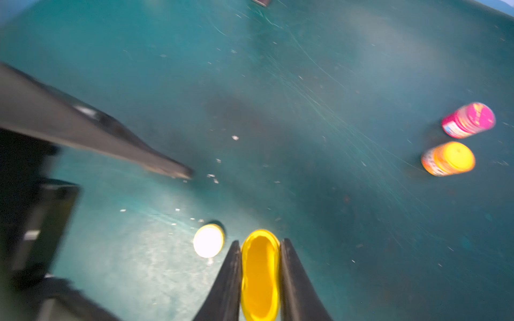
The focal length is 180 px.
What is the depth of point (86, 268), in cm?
21.8
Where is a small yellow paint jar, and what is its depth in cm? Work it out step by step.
Pixel: (450, 158)
Opposite edges: (444, 144), (451, 174)
Size in the image = √((451 − 444)² + (174 − 144)²) = 31 px
Physical size ≈ 3.5 cm
Depth = focal length × physical size / size in the image = 180 × 3.5 / 31 = 20.3 cm
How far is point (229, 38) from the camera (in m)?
0.318
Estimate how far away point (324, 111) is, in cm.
27.4
